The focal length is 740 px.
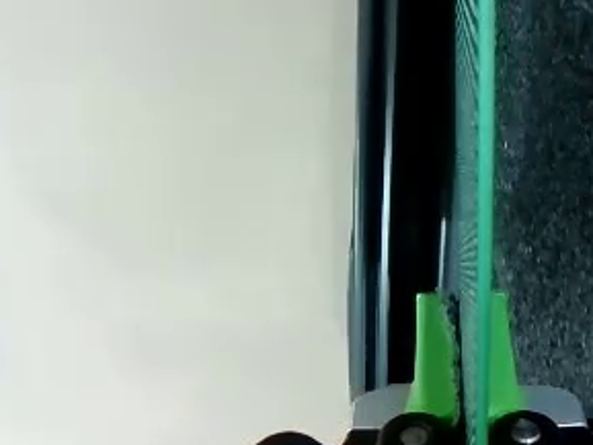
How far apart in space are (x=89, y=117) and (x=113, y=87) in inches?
0.68

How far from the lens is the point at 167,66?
0.22m

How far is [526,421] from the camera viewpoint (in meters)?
0.11

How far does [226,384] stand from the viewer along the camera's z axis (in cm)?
25.5

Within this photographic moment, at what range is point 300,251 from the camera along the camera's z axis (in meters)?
0.22

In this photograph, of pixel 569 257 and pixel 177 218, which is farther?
pixel 177 218

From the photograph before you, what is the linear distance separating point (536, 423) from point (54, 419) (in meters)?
0.27

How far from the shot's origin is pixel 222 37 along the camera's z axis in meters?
0.20

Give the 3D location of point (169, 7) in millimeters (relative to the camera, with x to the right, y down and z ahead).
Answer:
(-39, -62, 211)

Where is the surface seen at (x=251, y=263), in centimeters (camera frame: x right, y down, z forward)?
(-1.4, 1.3, 22.9)

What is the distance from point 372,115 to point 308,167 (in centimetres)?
4.9

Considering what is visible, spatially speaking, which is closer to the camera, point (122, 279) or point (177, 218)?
point (177, 218)

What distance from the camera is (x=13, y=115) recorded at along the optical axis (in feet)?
0.86

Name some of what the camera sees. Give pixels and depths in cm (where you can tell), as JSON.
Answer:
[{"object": "PCB", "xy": [489, 81]}, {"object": "foam-lined tray", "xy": [380, 39], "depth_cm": 15.3}]

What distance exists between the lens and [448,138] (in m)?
0.17

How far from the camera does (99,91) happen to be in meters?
0.24

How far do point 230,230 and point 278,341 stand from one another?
3.9 centimetres

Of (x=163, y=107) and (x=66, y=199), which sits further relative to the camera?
(x=66, y=199)
